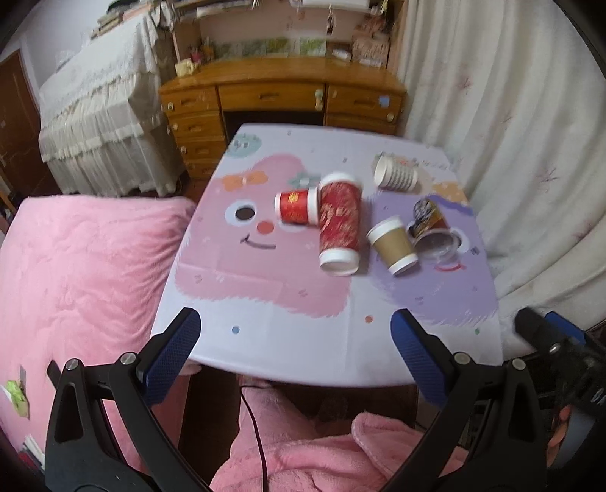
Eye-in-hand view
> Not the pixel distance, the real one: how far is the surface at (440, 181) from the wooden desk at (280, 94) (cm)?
75.3 centimeters.
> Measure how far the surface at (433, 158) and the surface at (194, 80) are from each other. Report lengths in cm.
111.1 centimeters.
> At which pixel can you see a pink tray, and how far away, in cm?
There isn't a pink tray in this view.
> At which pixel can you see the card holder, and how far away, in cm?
The camera can't see the card holder from here.
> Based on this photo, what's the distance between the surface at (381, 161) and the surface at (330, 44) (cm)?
111.7 centimeters.
